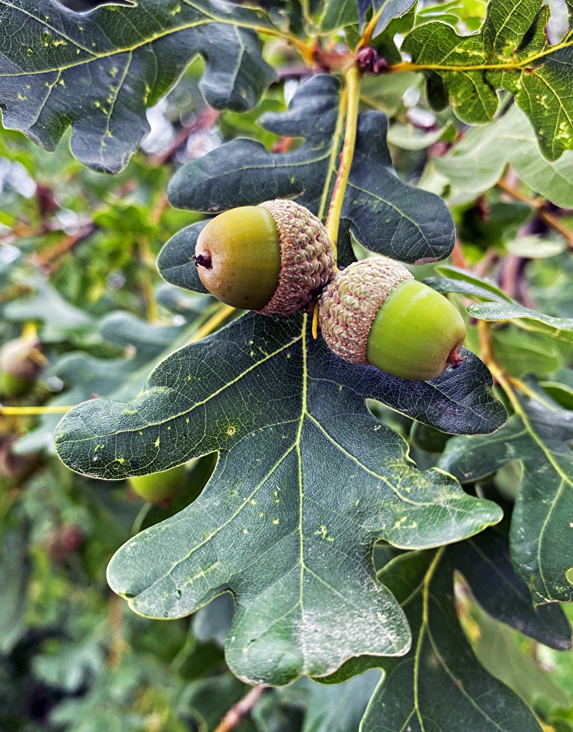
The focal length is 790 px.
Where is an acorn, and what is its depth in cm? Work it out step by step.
Pixel: (390, 321)
Endpoints: (324, 291), (463, 358)
Span in the image = sqrt((463 - 324)**2 + (358 - 291)**2) = 154 px
True span ~ 2.5 cm
Distance from the camera = focal length * true span / span in the image = 790 * 2.5 / 154 = 12.8 cm
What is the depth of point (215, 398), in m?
0.144
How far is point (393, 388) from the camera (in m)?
0.142
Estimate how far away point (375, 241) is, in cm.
15.6
